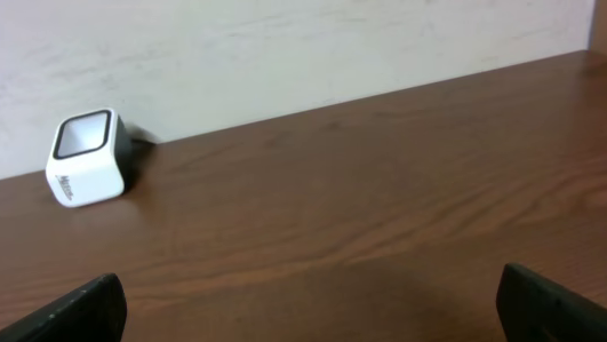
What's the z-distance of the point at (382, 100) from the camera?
57.9 centimetres
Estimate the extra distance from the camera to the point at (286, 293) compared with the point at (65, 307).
22.6 centimetres
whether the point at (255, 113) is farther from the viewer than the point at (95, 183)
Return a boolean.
true
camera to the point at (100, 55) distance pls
53.3 centimetres
